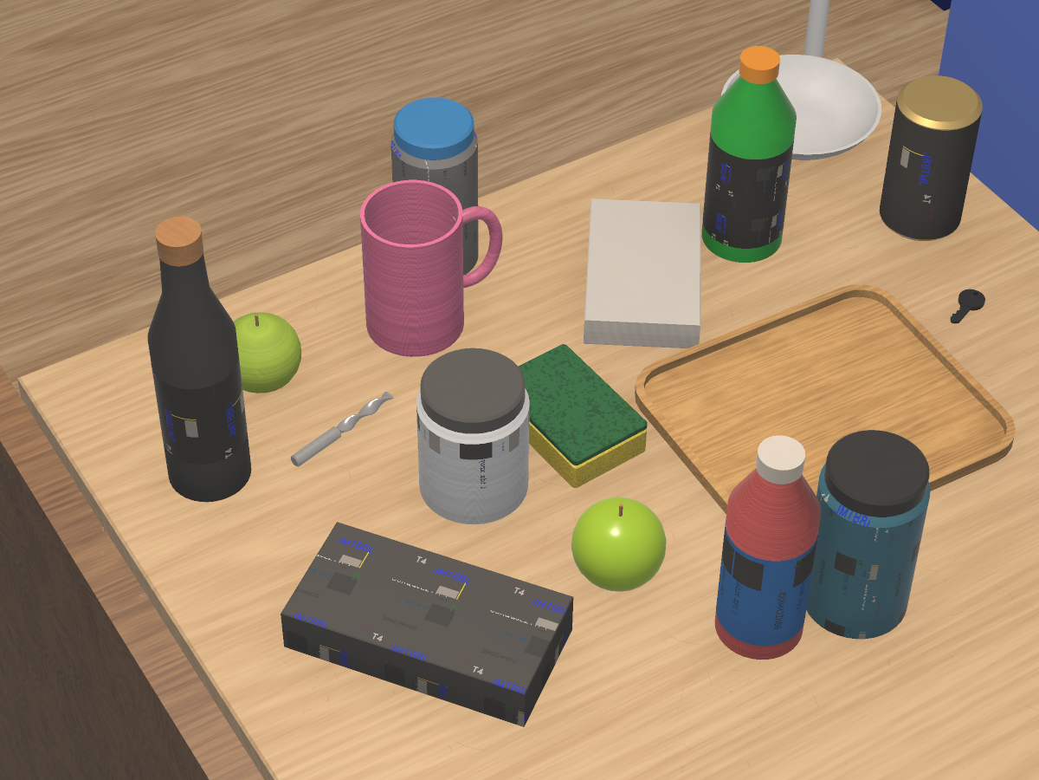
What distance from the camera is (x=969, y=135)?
1.752 metres

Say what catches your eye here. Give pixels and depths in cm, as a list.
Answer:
- key (968, 304): 176.7 cm
- jar (473, 436): 154.2 cm

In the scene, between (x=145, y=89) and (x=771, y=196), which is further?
(x=145, y=89)

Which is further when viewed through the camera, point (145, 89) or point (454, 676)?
point (145, 89)

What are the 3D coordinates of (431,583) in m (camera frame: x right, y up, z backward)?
(-0.059, -0.130, -1.522)

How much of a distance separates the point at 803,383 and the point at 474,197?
289 millimetres

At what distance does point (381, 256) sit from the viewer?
1663mm

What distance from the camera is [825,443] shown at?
1.663 metres

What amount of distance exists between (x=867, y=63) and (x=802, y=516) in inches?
83.53

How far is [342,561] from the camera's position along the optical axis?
1535 millimetres

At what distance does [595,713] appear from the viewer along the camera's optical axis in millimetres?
1493

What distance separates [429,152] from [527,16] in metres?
1.888

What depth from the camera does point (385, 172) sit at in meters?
3.263

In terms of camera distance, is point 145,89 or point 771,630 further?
point 145,89

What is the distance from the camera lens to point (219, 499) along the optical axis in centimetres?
162.2

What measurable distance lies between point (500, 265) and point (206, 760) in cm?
88.1

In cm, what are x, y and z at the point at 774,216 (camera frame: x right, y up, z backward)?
(20.0, 13.6, -178.0)

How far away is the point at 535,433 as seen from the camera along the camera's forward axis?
1.645 meters
